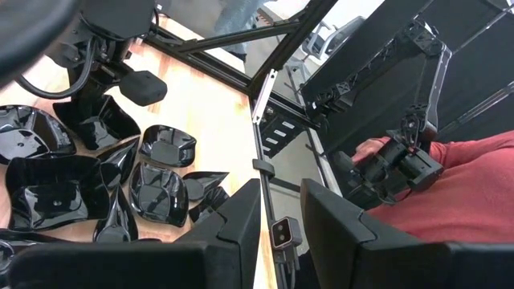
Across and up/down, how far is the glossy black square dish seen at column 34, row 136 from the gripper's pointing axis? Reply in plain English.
It's 28.0 cm left and 3.9 cm down.
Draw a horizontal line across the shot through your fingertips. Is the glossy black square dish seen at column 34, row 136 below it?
No.
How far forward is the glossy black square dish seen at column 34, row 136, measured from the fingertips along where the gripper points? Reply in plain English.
Around 19.7 cm to go.
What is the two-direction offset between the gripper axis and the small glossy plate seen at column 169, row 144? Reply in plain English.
Move the gripper 16.0 cm left and 8.8 cm down.
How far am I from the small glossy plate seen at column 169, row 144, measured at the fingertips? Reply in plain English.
Distance is 35.9 cm.
